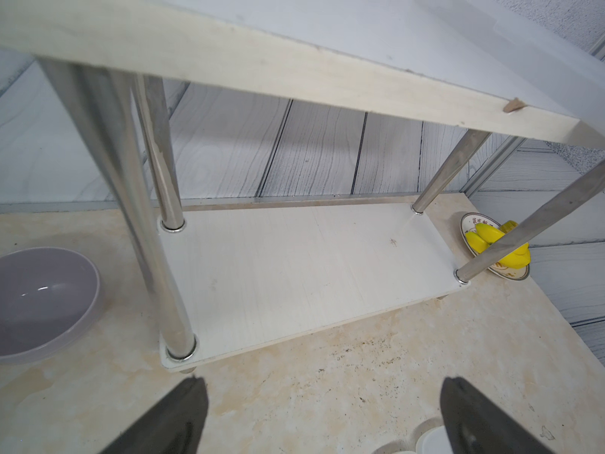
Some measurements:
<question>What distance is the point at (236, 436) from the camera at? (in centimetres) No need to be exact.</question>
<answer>approx. 28 centimetres</answer>
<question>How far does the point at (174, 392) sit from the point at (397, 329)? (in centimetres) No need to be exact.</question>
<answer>approx. 41 centimetres</answer>
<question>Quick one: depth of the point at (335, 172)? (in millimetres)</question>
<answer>approx. 563 millimetres</answer>
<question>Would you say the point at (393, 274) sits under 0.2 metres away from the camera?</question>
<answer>no</answer>
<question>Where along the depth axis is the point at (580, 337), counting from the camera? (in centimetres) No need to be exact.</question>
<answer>approx. 56 centimetres</answer>
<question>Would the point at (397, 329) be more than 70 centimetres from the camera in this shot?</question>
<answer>no</answer>
